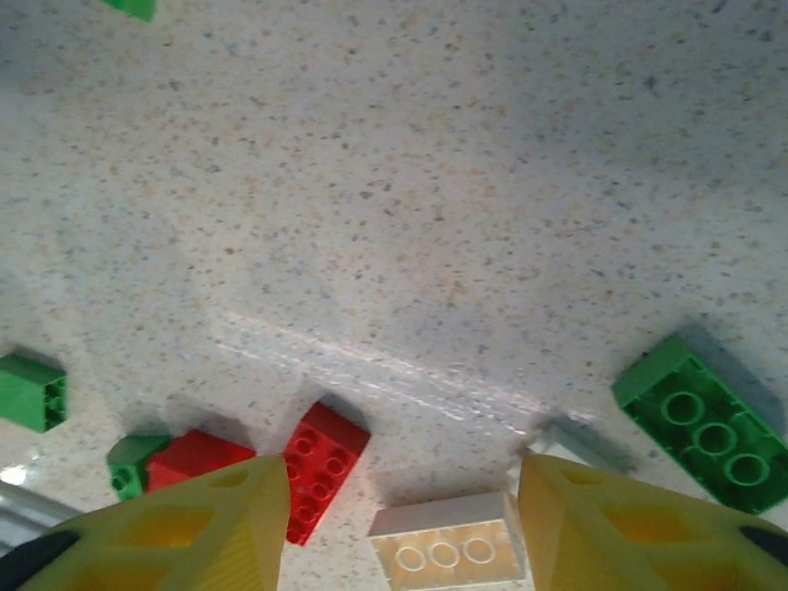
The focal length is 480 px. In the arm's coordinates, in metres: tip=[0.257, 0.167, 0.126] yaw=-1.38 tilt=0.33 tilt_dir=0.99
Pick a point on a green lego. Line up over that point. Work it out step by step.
Green lego: at (31, 384)
Going straight down, the gripper lands at: (466, 319)
Offset right in the image ≈ -0.230 m
Offset up in the image ≈ -0.045 m
Image right, in the arm's axes = (cos(yaw), sin(yaw)) = (cos(-1.38), sin(-1.38)) = (0.190, -0.982)
Image up, in the arm's axes = (-sin(yaw), cos(yaw)) = (0.982, 0.190)
Move = offset right × image right + offset up × image up = -0.230 × (0.190, -0.982) + (-0.045) × (0.982, 0.190) = (-0.088, 0.217) m
Goal = tip + move = (0.257, 0.167) + (-0.088, 0.217) = (0.169, 0.384) m
Distance to move = √((-0.088)² + 0.217²) = 0.234 m
Lined up before moving (within 0.02 m)? 0.234 ≥ 0.02, so no
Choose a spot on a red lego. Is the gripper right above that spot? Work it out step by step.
Red lego: at (326, 443)
Going straight down, the gripper lands at: (466, 319)
Offset right in the image ≈ -0.060 m
Offset up in the image ≈ -0.056 m
Image right, in the arm's axes = (cos(yaw), sin(yaw)) = (cos(-1.38), sin(-1.38)) = (0.190, -0.982)
Image up, in the arm's axes = (-sin(yaw), cos(yaw)) = (0.982, 0.190)
Move = offset right × image right + offset up × image up = -0.060 × (0.190, -0.982) + (-0.056) × (0.982, 0.190) = (-0.066, 0.048) m
Goal = tip + move = (0.257, 0.167) + (-0.066, 0.048) = (0.191, 0.215) m
Distance to move = √((-0.066)² + 0.048²) = 0.082 m
Lined up (within 0.02 m)? 0.082 ≥ 0.02, so no
